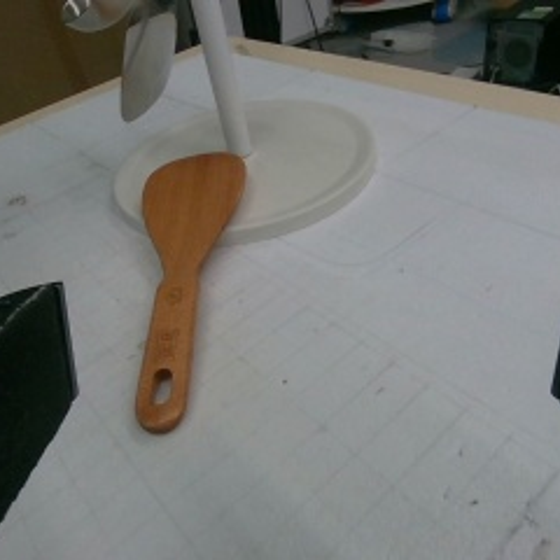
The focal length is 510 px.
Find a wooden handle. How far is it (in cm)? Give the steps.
Position in the image: (166, 360)
Opposite edges: (146, 350), (192, 358)
Size in the image = sqrt((192 - 146)^2 + (358 - 350)^2) = 47 px
True size ≈ 2.4 cm
Distance from the camera = focal length * true size / size in the image = 510 * 2.4 / 47 = 26.0 cm
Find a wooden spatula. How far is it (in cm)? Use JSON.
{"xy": [192, 194], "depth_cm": 34.9}
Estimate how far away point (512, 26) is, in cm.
144.5
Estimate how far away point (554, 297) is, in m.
0.254
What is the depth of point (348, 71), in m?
0.543
